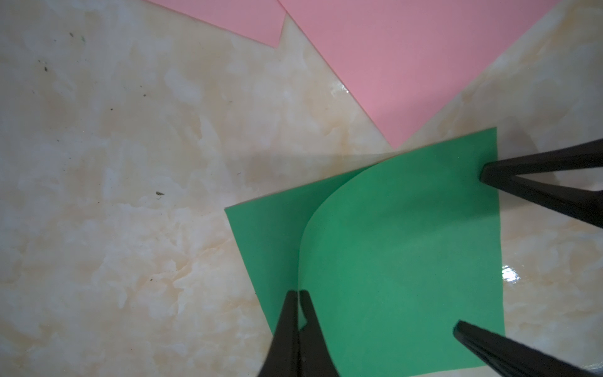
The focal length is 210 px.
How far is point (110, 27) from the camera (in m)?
0.127
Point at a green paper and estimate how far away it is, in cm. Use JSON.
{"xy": [400, 262], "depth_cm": 15.7}
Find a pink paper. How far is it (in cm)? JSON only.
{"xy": [254, 19], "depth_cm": 12.4}
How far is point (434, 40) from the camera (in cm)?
12.4
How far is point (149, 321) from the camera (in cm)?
18.6
